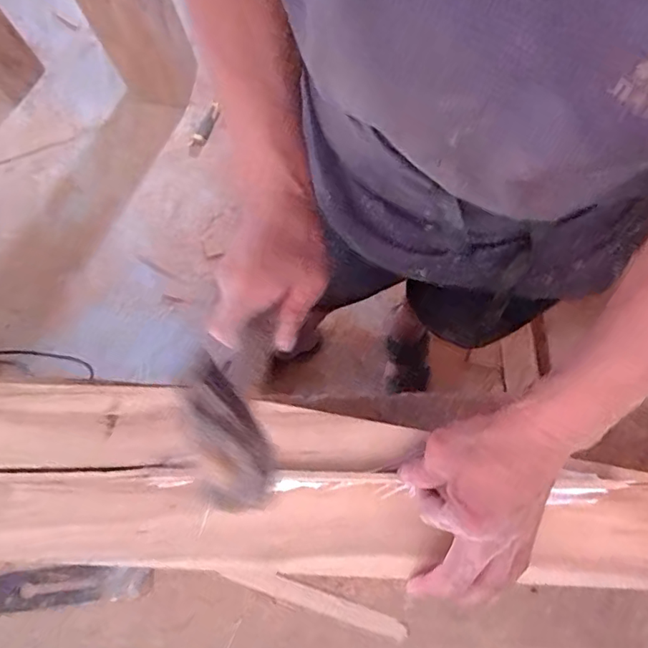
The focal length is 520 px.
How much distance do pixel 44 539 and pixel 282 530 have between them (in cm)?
19.5

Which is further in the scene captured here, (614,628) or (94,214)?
(94,214)

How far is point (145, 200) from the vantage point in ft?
4.984

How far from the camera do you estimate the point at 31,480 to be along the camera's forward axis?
44.7 centimetres

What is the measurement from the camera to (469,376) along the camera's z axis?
4.182ft

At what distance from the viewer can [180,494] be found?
438 mm

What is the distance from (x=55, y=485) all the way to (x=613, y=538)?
18.31 inches

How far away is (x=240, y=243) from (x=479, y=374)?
988 millimetres

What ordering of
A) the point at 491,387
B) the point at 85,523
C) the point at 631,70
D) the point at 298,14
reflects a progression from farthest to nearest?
the point at 491,387 → the point at 85,523 → the point at 298,14 → the point at 631,70

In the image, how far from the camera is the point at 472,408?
1.238 m

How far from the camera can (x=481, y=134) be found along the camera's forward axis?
10.51 inches

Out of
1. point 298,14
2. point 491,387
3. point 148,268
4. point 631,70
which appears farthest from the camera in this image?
point 148,268

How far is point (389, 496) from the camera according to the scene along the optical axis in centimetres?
41.7

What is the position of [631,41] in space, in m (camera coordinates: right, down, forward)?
(0.111, -0.101, 0.186)

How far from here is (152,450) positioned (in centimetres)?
45.0

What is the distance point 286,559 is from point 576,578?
231mm

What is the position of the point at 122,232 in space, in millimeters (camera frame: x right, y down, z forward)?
(-557, -253, 1491)

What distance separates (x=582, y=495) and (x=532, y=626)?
0.655ft

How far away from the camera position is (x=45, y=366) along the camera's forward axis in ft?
4.492

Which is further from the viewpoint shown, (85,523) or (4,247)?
(4,247)

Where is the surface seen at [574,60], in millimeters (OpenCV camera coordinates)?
(100, -105, 207)

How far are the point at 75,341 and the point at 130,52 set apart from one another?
0.766 metres
